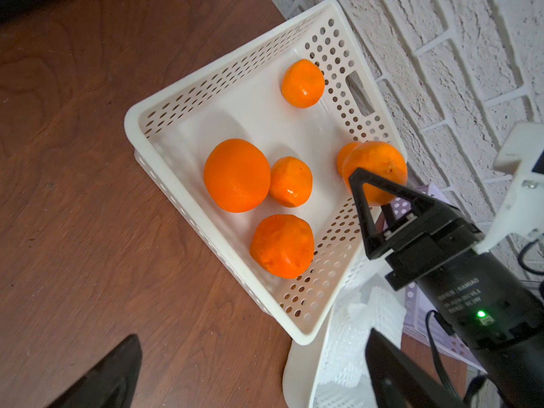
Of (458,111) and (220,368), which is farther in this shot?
(458,111)

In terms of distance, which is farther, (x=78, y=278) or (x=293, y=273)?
(x=293, y=273)

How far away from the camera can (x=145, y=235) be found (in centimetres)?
22.9

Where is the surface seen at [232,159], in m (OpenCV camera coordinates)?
(-0.042, -0.043, 0.236)

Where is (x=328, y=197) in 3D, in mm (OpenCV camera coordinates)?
(93, -9, 393)

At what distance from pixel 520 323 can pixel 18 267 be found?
0.39 m

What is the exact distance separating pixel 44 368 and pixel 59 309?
0.04 m

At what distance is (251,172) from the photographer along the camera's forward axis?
0.24m

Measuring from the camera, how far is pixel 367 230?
230mm

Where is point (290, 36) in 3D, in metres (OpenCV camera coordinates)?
(0.023, -0.205, 0.308)

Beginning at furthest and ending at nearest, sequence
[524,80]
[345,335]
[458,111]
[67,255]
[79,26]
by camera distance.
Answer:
[458,111] > [524,80] > [345,335] > [79,26] > [67,255]

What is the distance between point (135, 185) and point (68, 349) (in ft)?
0.49

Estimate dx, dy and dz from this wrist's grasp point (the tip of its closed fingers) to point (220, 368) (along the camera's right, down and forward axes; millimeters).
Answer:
(-53, 126, 164)

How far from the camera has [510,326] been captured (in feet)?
0.57

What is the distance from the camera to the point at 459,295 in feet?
0.63

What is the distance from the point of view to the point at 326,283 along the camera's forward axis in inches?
10.98

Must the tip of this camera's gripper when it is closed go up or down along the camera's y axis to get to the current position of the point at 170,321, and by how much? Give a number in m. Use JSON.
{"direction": "down", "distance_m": 0.063}

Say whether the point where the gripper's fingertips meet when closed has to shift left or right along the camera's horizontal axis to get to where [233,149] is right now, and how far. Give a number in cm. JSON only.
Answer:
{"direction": "left", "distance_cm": 3.4}

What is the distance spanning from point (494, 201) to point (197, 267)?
625mm

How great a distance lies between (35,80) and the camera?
0.19 metres

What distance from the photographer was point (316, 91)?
0.34 meters

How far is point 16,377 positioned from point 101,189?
0.15 meters

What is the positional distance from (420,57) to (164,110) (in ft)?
1.33

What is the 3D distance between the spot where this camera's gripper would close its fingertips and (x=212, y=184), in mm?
172

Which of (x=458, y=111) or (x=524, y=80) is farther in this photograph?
(x=458, y=111)

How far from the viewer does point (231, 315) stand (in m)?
0.27

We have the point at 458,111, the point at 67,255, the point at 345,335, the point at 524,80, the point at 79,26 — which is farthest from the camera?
the point at 458,111
